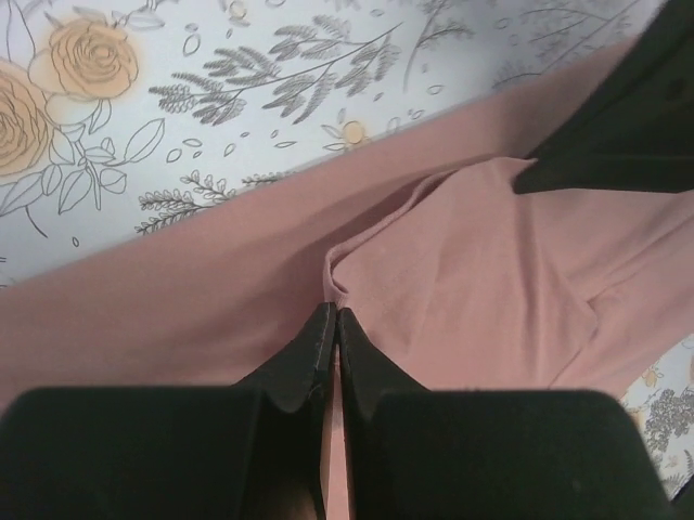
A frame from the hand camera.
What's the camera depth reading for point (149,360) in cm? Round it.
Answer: 17
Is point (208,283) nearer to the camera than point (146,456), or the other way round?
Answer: point (146,456)
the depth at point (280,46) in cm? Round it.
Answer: 17
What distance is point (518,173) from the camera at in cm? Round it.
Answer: 22
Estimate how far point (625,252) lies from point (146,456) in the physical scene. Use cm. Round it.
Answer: 32
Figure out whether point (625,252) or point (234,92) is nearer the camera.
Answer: point (234,92)
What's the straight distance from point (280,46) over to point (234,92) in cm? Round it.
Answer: 3
